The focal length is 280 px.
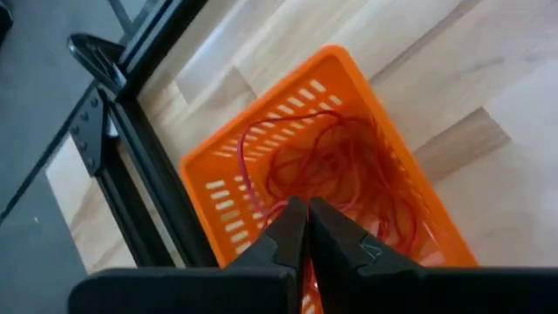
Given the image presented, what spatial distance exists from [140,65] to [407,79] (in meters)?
0.212

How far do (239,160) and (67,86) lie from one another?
212.8cm

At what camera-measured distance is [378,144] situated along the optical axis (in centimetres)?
16.7

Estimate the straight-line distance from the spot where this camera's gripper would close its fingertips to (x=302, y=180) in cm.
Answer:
8.1

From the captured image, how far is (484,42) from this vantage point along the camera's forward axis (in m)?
0.144

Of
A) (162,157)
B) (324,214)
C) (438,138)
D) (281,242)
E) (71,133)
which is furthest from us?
(71,133)

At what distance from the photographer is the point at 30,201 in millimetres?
2074

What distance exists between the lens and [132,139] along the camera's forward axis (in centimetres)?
24.5

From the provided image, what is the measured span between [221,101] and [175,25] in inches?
2.91

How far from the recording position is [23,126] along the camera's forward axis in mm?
2054

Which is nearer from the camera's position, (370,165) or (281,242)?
(281,242)

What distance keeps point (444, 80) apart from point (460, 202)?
0.067 m

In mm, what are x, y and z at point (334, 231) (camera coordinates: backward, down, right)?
(-77, 20, 14)

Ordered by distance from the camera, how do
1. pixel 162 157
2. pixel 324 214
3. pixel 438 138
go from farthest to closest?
pixel 162 157
pixel 438 138
pixel 324 214

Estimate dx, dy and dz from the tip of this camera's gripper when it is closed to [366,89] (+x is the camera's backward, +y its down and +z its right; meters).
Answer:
(-0.007, -0.048, 0.025)

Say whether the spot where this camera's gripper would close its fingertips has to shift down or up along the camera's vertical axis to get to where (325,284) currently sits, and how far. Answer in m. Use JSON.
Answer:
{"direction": "down", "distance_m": 0.017}

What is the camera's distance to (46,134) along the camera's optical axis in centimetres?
192.2

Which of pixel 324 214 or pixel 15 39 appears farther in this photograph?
pixel 15 39

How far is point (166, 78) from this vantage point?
0.246 m

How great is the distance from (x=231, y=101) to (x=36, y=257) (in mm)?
2711

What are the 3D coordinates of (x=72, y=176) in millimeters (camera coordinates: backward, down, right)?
(-319, 19, -238)

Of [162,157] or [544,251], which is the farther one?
[162,157]

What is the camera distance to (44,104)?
1.911 m

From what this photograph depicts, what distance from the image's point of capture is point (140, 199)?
265 millimetres

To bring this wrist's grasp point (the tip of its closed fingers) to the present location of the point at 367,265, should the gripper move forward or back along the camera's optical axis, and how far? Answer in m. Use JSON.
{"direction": "back", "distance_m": 0.051}

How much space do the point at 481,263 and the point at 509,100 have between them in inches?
3.38

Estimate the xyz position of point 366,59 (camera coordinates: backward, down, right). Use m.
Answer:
(-0.170, -0.060, 0.052)
